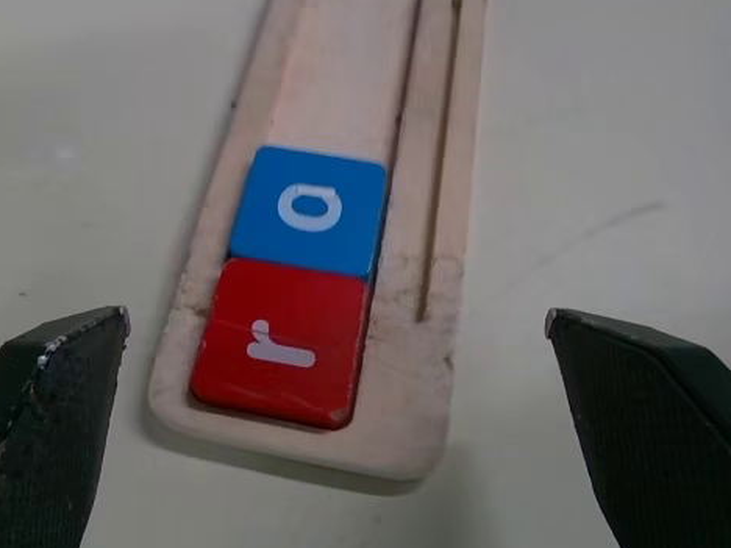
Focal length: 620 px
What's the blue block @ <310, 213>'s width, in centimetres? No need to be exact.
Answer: 3 cm.
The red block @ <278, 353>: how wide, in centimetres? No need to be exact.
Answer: 3 cm.
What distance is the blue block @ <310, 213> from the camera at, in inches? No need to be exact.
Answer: 6 in.
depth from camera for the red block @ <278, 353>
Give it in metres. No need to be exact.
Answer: 0.13 m.
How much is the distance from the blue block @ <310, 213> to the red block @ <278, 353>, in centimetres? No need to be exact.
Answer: 4 cm.
